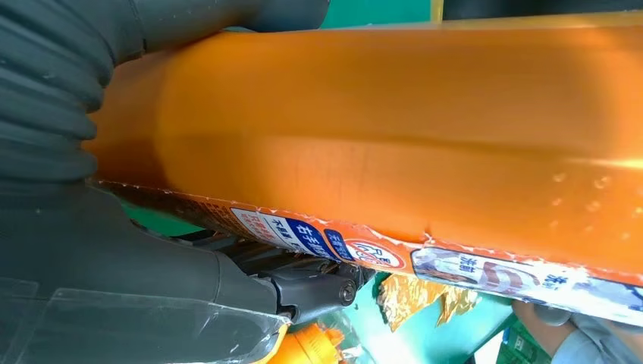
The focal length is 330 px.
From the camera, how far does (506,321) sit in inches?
28.84

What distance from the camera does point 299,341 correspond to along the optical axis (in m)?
0.33

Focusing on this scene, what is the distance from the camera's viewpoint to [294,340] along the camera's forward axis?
0.33 meters

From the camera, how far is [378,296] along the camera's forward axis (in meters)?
0.41

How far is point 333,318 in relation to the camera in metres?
0.35

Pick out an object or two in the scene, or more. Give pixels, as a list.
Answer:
- bottle [395, 129]
